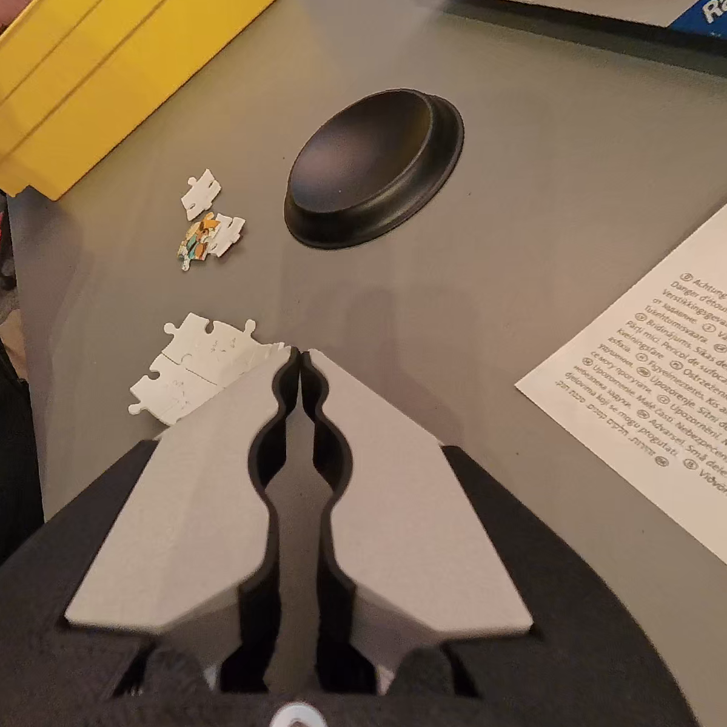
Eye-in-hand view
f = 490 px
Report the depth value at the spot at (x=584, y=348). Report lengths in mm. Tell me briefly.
Estimated at 159 mm.
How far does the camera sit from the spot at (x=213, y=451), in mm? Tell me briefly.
89 mm, roughly.
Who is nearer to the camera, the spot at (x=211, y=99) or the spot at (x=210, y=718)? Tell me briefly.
The spot at (x=210, y=718), I think.
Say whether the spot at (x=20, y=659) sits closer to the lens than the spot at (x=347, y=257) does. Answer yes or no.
yes
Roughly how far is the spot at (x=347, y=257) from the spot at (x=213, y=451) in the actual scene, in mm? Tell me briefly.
The distance is about 149 mm.
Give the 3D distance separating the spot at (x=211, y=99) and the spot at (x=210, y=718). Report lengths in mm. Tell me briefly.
Straight line: 408 mm.
